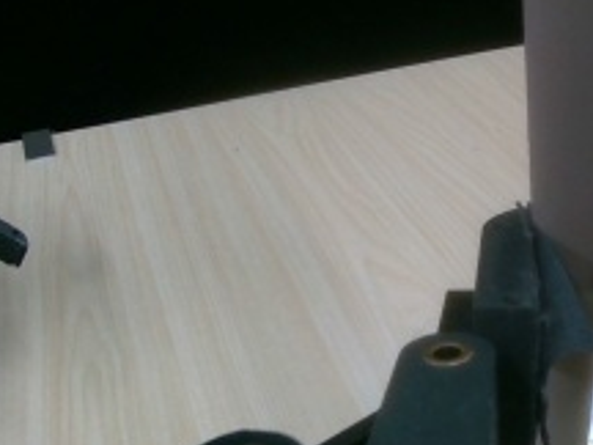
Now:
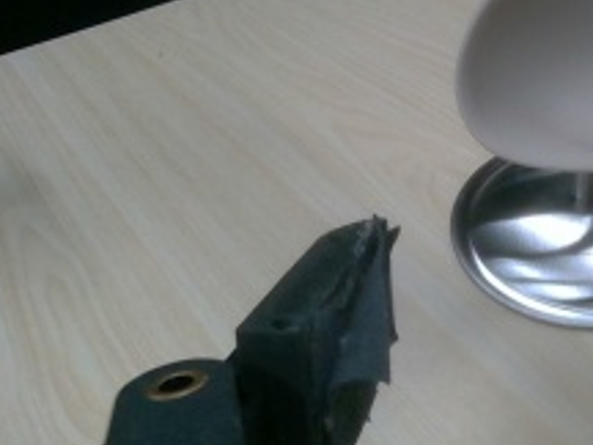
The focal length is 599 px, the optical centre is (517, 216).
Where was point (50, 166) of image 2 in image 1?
[119, 248]
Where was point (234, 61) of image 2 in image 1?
[297, 170]
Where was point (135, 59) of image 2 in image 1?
[215, 149]
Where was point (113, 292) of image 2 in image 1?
[138, 393]
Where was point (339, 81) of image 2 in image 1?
[381, 210]
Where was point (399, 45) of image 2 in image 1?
[443, 182]
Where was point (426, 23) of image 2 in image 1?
[473, 163]
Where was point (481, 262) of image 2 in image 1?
hidden
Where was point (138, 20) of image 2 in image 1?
[227, 109]
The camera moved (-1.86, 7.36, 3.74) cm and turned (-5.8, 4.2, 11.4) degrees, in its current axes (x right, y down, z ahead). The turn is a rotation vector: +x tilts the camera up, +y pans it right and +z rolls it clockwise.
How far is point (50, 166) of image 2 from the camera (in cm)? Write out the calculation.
In image 1: (119, 248)
Lens distortion: small
Corrected for the turn = (119, 248) rotated by (5.8, -4.2, -11.4) degrees = (65, 274)
Shift in y = 274 − 166 = 108 px
Pixels from centre = 274 − 216 = 58 px
Depth = (focal length × move down − pixels from centre × move ahead) ÷ shift = (599 × 7.36 − 58 × 3.74) ÷ 108 = (4408.64 − 216.92) ÷ 108 = 4191.72 ÷ 108 = 38.8 cm
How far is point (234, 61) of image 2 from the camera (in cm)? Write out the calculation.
In image 1: (297, 170)
Lens distortion: small
Corrected for the turn = (297, 170) rotated by (5.8, -4.2, -11.4) degrees = (232, 157)
Shift in y = 157 − 61 = 96 px
Pixels from centre = 157 − 216 = -59 px
Depth = (focal length × move down − pixels from centre × move ahead) ÷ shift = (599 × 7.36 − (-59) × 3.74) ÷ 96 = (4408.64 − (-220.66)) ÷ 96 = 4629.3 ÷ 96 = 48.2 cm
